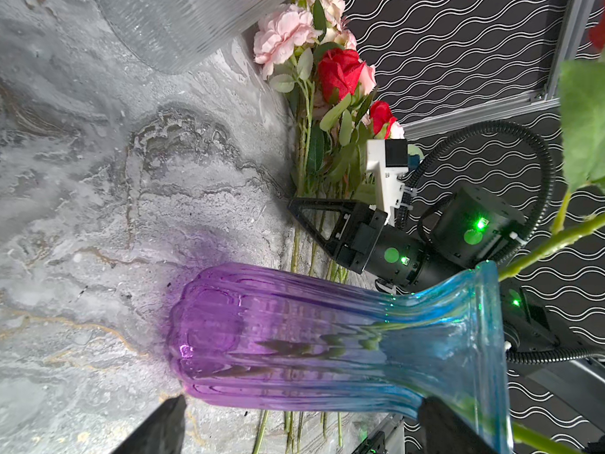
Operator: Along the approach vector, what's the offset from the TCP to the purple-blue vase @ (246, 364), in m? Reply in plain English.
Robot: For the fingertips to be even with the purple-blue vase @ (246, 364), the arm must advance 0.078 m.
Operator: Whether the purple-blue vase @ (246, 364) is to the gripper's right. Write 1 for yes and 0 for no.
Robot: 0
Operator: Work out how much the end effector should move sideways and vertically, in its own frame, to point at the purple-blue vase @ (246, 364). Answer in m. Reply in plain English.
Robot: To center the purple-blue vase @ (246, 364) on the tool axis, the gripper moves 0.037 m left and 0.070 m down.
